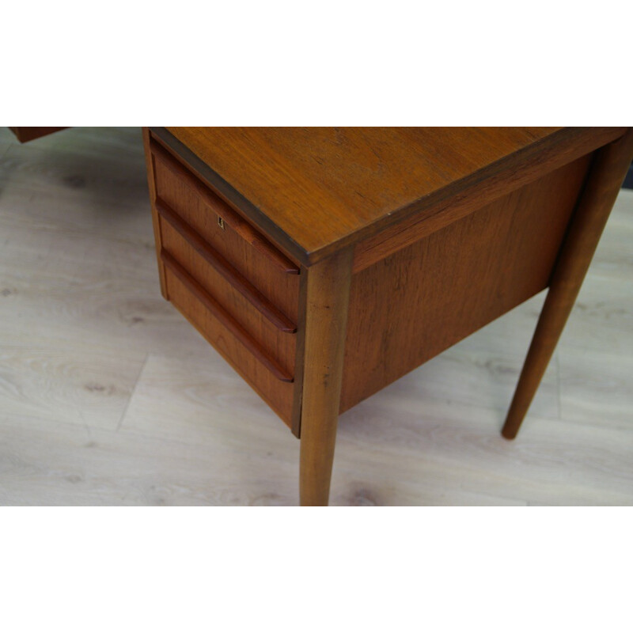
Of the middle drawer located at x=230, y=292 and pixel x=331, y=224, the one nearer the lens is pixel x=331, y=224.
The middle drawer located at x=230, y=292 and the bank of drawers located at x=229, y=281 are 0.08 m apart.
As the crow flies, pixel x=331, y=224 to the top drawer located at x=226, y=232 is 0.29 m.
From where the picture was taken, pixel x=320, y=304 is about 1.84 m away.
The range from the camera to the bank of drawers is 2.02 m.
